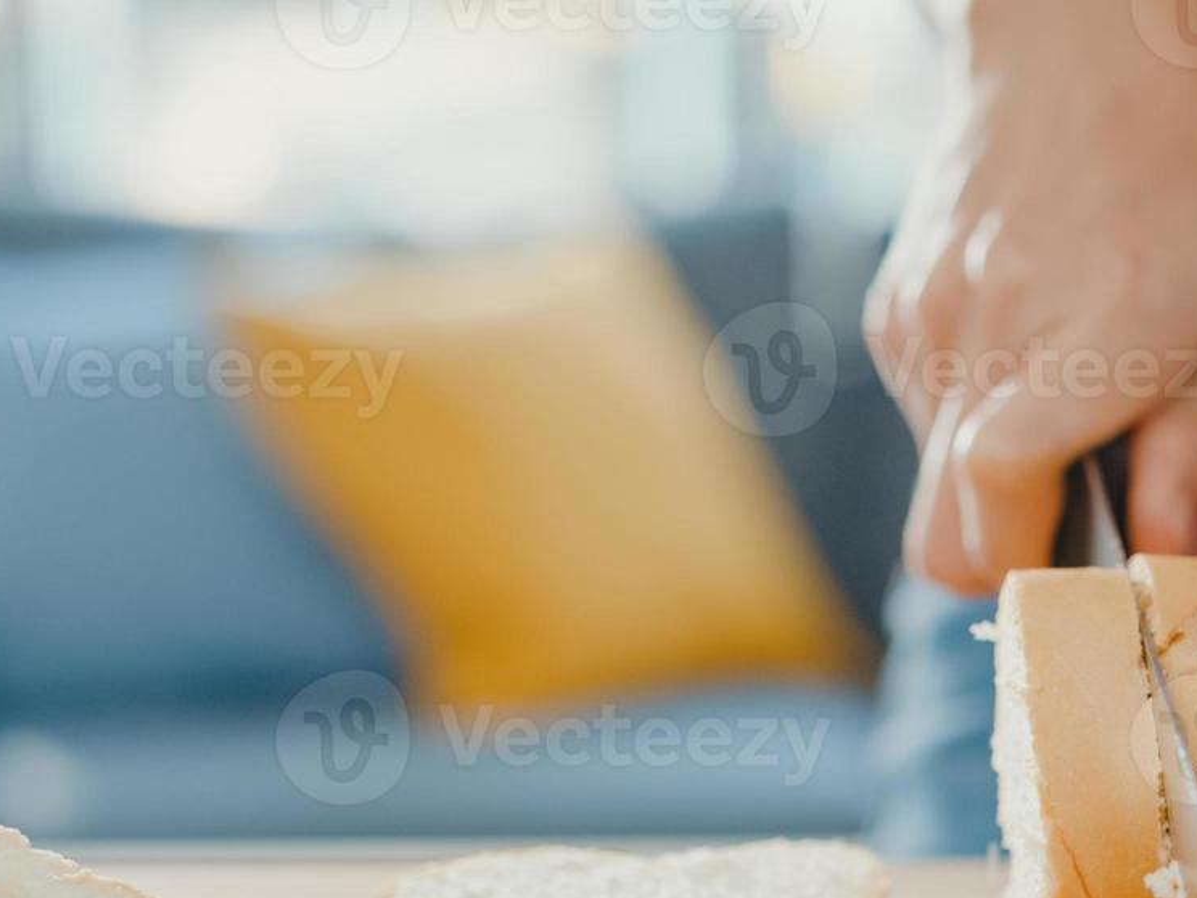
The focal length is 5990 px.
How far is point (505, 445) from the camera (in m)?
1.99
